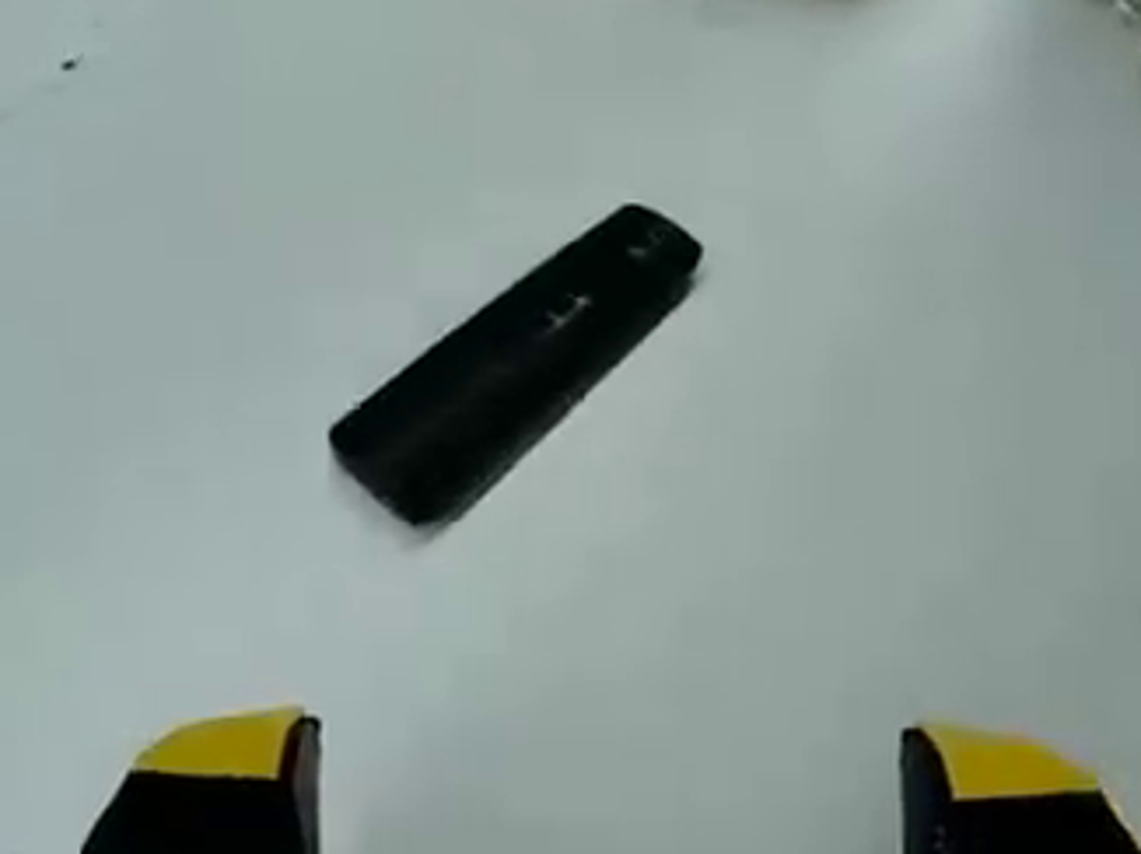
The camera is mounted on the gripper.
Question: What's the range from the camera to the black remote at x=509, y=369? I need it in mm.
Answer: 216 millimetres.

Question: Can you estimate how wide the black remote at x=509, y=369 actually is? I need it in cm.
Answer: 4.0 centimetres.

